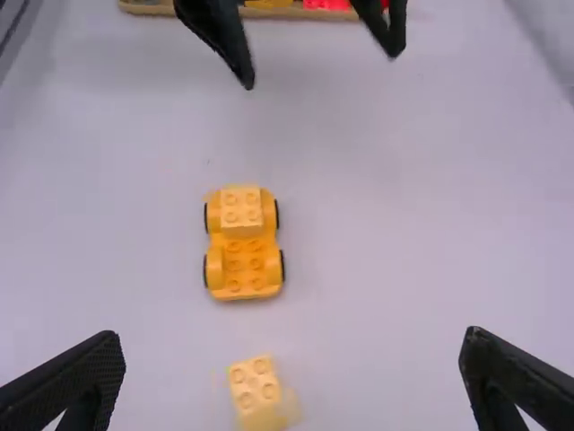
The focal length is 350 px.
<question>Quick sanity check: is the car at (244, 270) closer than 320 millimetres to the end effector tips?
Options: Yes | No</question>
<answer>Yes</answer>
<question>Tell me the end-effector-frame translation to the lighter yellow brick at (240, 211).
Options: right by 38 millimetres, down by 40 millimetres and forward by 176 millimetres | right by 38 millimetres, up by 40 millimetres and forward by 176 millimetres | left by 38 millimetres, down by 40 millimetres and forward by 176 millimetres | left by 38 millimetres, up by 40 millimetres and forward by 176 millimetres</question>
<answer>left by 38 millimetres, down by 40 millimetres and forward by 176 millimetres</answer>
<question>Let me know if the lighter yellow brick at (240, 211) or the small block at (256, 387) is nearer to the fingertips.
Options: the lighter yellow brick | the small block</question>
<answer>the small block</answer>
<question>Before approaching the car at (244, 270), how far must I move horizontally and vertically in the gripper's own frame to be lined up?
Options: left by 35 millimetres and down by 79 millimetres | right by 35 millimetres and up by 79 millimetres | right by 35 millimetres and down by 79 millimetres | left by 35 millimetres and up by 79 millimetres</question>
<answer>left by 35 millimetres and down by 79 millimetres</answer>
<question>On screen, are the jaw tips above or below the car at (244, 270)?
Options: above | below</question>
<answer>below</answer>
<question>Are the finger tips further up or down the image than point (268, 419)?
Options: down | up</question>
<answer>up</answer>
